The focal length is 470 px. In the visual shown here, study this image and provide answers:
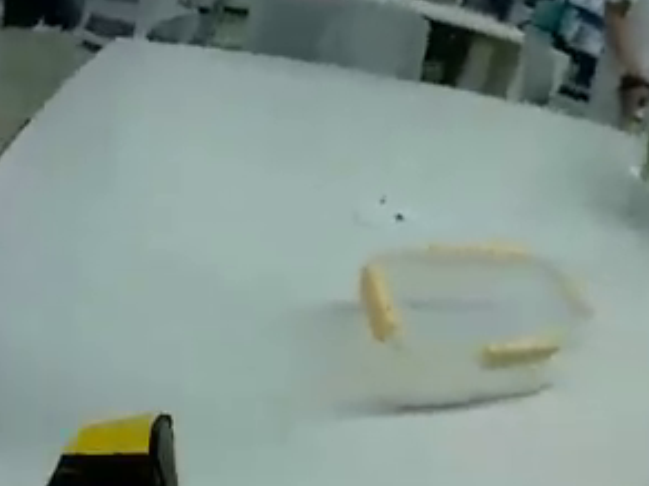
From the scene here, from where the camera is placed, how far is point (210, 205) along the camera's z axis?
1.625ft

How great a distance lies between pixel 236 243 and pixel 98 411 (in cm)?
22.0

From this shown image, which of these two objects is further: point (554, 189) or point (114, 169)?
point (554, 189)

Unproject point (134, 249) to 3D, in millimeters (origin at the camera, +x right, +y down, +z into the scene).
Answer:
(-179, 9, 415)

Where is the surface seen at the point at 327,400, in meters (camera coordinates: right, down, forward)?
(-0.002, 0.113, 0.327)

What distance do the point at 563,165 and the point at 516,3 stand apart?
4.948 metres

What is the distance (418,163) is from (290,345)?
0.406 metres

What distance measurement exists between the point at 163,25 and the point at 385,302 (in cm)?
220.0

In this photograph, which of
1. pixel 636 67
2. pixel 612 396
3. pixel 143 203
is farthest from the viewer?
pixel 636 67

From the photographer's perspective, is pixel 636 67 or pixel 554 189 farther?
pixel 636 67

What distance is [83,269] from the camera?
1.244 ft

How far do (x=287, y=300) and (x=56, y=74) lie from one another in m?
2.856

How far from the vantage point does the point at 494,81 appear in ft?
11.015

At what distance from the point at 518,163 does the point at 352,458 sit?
64.8 cm

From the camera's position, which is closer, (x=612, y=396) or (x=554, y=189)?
(x=612, y=396)

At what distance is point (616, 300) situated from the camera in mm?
473

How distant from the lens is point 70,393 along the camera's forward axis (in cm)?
28.4

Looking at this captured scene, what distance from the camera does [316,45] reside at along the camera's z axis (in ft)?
3.369

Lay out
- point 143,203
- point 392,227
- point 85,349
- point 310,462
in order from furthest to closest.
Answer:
point 392,227
point 143,203
point 85,349
point 310,462

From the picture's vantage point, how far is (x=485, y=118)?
94.9 centimetres

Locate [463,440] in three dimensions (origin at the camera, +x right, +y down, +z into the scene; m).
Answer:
(0.092, 0.145, 0.310)

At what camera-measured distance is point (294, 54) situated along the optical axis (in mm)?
1025

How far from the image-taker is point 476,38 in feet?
11.129
